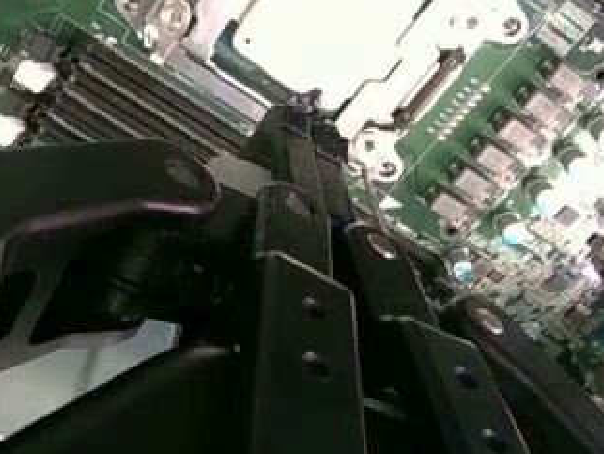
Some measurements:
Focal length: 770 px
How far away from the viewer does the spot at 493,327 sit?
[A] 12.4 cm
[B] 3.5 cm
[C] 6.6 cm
A

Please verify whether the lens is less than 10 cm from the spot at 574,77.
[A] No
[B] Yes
A

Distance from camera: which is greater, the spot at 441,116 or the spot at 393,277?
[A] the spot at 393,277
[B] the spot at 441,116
B

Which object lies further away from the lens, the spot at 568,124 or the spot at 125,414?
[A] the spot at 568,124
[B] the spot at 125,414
A

